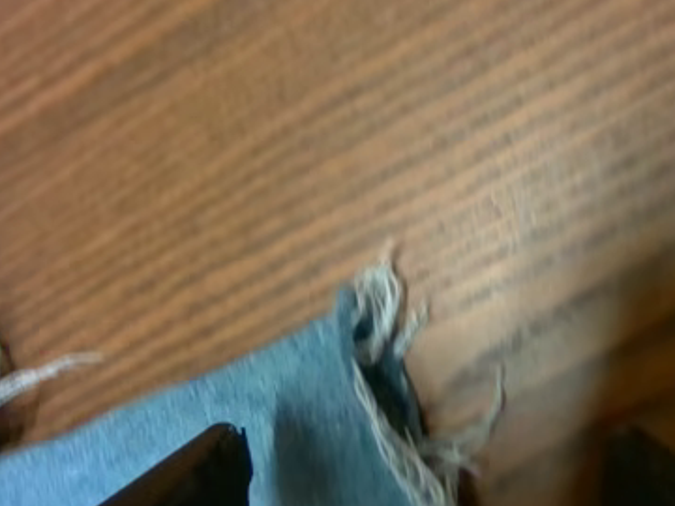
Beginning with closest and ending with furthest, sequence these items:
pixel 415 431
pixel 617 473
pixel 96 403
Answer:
1. pixel 617 473
2. pixel 415 431
3. pixel 96 403

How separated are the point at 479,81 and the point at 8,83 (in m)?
0.116

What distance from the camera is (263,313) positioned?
0.126 meters

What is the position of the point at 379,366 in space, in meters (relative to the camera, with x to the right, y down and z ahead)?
(0.008, 0.021, 0.115)

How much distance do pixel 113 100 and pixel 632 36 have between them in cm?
11.2

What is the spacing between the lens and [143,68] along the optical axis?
14.2 cm

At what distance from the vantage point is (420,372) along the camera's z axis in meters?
0.113

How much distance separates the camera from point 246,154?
130 mm

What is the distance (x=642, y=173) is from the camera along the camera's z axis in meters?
0.098

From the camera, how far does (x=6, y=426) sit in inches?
5.99

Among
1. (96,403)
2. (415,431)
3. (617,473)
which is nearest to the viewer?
(617,473)

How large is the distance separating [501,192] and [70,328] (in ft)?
0.331

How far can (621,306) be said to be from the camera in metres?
0.099

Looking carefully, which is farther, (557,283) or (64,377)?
(64,377)

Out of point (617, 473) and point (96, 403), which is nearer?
point (617, 473)

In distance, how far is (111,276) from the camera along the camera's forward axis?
14.2 cm

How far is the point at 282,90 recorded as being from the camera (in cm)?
12.8

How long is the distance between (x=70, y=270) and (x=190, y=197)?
35mm

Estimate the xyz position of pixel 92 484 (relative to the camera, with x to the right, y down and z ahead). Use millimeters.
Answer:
(-52, 50, 141)

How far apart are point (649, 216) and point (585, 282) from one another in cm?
1.6

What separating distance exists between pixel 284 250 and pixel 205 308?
0.071ft

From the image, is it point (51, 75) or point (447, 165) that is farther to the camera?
point (51, 75)

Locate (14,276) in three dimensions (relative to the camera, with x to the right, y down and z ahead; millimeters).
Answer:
(-75, 5, 154)
